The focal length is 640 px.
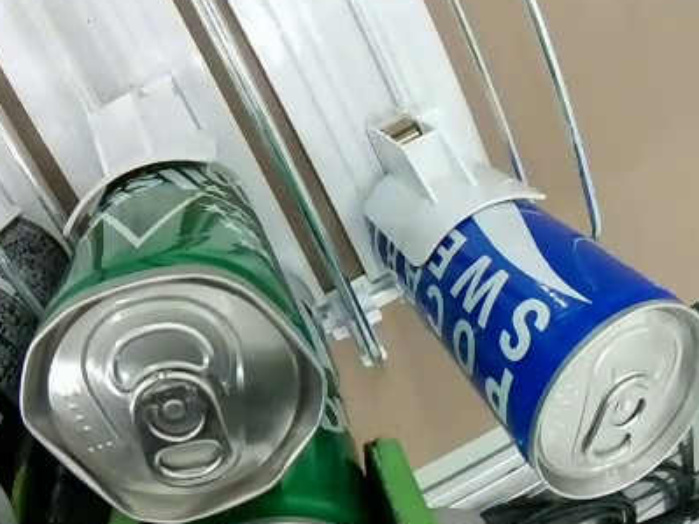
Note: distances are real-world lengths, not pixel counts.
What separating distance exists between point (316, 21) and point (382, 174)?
0.203 ft

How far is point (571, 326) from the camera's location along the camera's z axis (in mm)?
126

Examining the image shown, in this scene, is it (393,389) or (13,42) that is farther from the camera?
(393,389)

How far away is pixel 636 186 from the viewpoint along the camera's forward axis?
28.1 cm

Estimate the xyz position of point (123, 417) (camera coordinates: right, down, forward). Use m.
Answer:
(-0.038, 0.026, 0.100)

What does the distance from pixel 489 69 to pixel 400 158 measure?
68 millimetres

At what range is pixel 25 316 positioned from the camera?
153 mm

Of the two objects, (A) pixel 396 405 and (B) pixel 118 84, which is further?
(A) pixel 396 405

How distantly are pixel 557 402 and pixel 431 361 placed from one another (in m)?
0.162

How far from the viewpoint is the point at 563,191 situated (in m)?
0.272

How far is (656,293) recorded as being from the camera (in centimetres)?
12.5

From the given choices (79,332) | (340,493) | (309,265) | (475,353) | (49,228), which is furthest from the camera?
(309,265)

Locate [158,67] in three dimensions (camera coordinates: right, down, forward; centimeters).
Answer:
(-6.4, -6.7, 20.4)

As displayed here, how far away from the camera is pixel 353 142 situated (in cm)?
23.1

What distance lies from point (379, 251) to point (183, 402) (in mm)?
143

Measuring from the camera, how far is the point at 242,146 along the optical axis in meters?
0.221

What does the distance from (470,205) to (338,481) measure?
3.61 inches

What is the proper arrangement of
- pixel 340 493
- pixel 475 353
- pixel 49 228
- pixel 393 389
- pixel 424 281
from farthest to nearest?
1. pixel 393 389
2. pixel 49 228
3. pixel 424 281
4. pixel 475 353
5. pixel 340 493

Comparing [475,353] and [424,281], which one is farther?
[424,281]

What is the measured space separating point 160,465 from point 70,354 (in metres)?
0.026

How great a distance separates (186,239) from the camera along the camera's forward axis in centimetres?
10.8

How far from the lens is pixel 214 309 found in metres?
0.099

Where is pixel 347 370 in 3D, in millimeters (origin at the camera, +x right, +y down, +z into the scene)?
(0, 48, 276)
